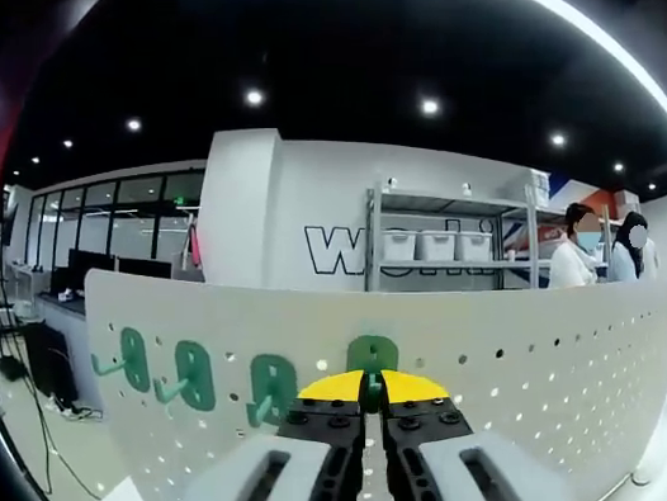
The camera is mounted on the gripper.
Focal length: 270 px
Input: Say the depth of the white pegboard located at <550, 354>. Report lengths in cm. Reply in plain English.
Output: Relative to the camera, the white pegboard located at <550, 354> sits at a depth of 12.5 cm.
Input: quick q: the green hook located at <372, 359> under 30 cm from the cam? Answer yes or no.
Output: yes
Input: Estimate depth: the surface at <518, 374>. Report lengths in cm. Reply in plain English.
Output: Relative to the camera, the surface at <518, 374> sits at a depth of 12.5 cm.
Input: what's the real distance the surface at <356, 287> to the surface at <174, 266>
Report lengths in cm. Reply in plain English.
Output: A straight line from the surface at <356, 287> to the surface at <174, 266> would be 175.2 cm long.
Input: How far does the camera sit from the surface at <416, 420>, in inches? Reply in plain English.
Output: The surface at <416, 420> has a depth from the camera of 2.5 in.
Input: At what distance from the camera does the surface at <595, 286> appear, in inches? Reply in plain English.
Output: The distance from the camera to the surface at <595, 286> is 5.1 in.
